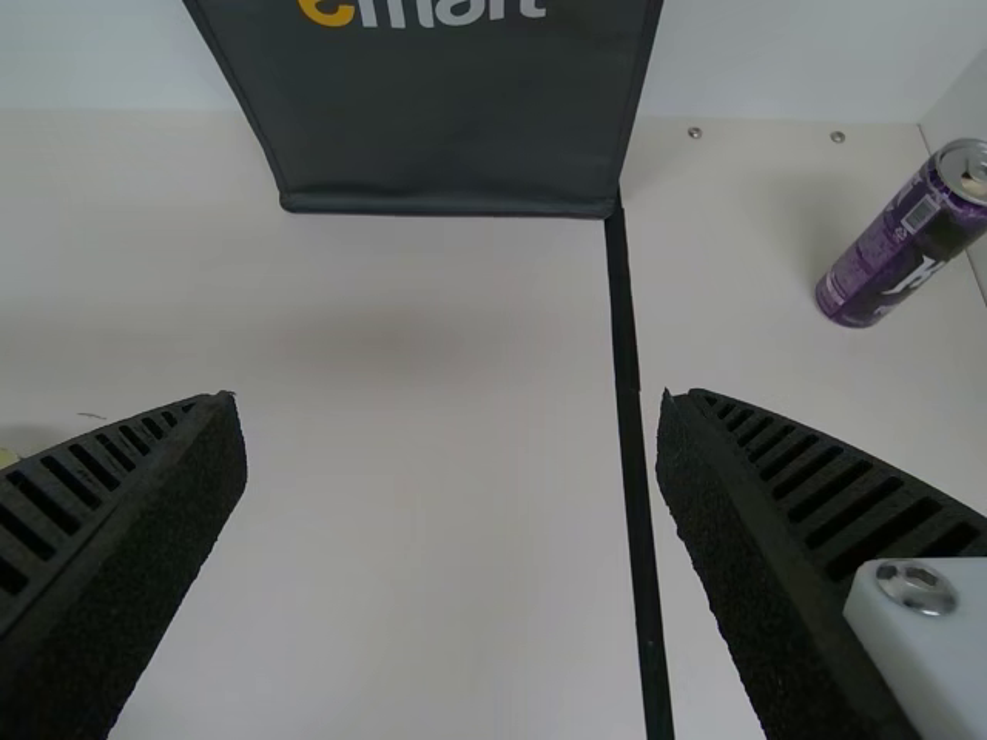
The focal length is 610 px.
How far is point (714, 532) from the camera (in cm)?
8.9
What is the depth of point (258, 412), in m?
0.457
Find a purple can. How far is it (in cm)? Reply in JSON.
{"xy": [902, 248], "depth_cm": 40.7}
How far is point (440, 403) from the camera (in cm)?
46.3
